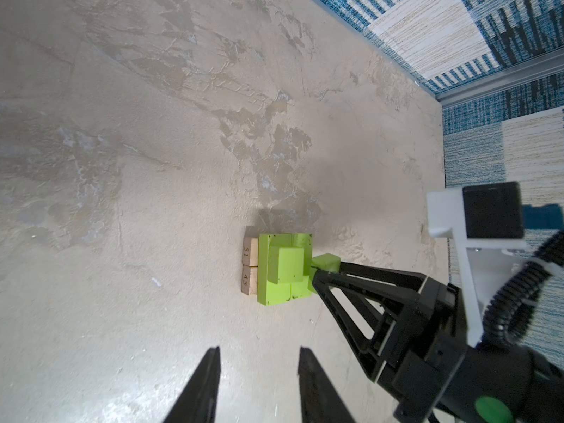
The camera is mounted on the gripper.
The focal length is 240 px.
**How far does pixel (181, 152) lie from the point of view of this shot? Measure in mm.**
198

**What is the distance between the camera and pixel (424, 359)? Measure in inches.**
5.8

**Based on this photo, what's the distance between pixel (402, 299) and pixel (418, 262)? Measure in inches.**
15.1

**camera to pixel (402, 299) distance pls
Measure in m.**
0.166

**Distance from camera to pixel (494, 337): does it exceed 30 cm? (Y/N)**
N

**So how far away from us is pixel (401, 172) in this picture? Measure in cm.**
46.6

